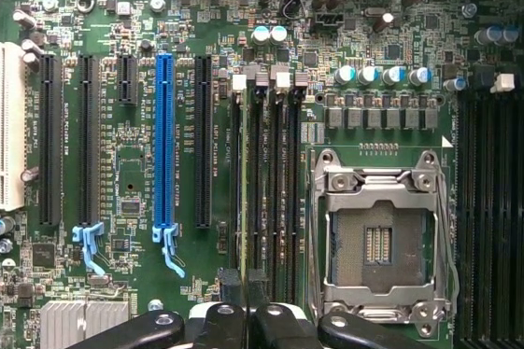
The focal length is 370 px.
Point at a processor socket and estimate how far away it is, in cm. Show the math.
Position in the image: (375, 231)
Edge pixels: (308, 242), (445, 244)
Apparent size = √((445 − 308)² + (244 − 242)²) = 137 px
Physical size ≈ 7.5 cm
Depth = focal length × physical size ÷ apparent size = 370 × 7.5 ÷ 137 = 20.3 cm
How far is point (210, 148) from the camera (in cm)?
19.6
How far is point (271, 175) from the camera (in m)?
0.20
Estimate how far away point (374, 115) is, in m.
0.20
